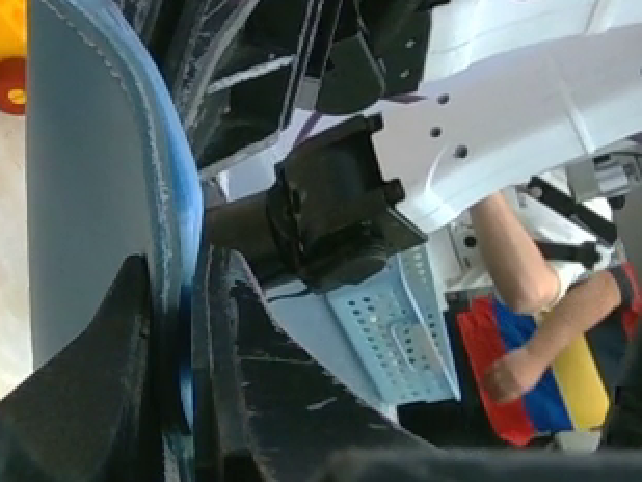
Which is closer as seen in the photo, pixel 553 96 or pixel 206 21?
pixel 206 21

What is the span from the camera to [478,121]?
508 mm

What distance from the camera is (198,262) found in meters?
0.134

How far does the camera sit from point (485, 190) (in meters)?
0.522

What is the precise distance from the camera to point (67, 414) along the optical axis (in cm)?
8.3

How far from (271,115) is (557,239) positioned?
3.950 ft

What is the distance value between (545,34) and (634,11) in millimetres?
39

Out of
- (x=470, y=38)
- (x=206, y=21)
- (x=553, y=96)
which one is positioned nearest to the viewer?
(x=206, y=21)

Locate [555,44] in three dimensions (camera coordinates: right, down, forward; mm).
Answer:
(124, -106, 496)

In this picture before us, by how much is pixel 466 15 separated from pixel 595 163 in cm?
85.9

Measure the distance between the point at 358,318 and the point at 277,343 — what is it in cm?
86.5

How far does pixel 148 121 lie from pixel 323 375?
2.12 inches

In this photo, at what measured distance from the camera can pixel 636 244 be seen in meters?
1.281

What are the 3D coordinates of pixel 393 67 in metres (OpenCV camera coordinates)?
(0.030, -0.073, 0.381)

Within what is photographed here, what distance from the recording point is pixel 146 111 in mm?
132

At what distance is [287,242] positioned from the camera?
1.814ft

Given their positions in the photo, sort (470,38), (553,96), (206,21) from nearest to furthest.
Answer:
1. (206,21)
2. (470,38)
3. (553,96)

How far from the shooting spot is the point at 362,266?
1.786 feet

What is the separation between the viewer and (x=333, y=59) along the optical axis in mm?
353

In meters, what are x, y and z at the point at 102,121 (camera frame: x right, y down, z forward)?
(-0.037, -0.020, 0.148)

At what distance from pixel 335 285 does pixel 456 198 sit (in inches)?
3.58
